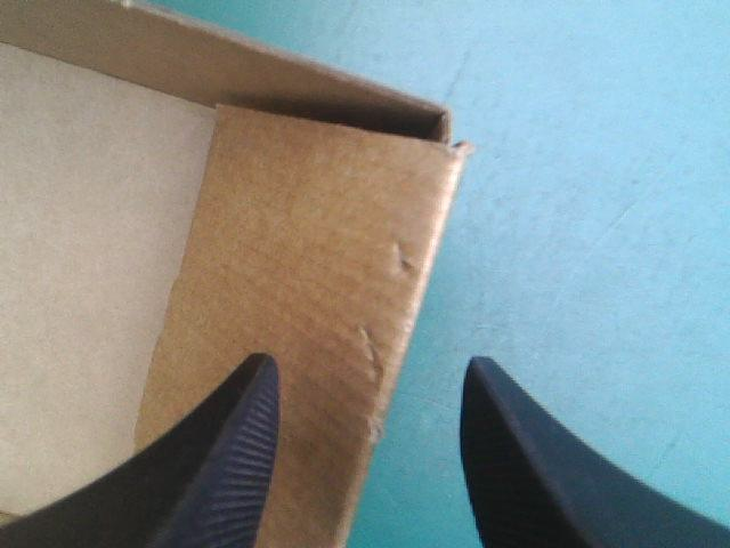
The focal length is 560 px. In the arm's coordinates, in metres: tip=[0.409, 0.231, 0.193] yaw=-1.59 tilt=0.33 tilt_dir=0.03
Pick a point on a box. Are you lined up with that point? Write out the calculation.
Box: pixel (327, 176)
Where the gripper would land: (370, 395)
Offset right in the picture ≈ -0.012 m
Offset up in the picture ≈ 0.049 m
Picture right, in the arm's axes = (cos(yaw), sin(yaw)) = (cos(-1.59), sin(-1.59)) = (-0.019, -1.000)
Picture up, in the arm's axes = (-sin(yaw), cos(yaw)) = (1.000, -0.019)
Move = offset right × picture right + offset up × picture up = -0.012 × (-0.019, -1.000) + 0.049 × (1.000, -0.019) = (0.049, 0.011) m
Target = tip + move = (0.409, 0.231) + (0.049, 0.011) = (0.458, 0.242) m
Length of the move = √(0.049² + 0.011²) = 0.050 m
Lined up (within 0.02 m)? 0.050 ≥ 0.02, so no
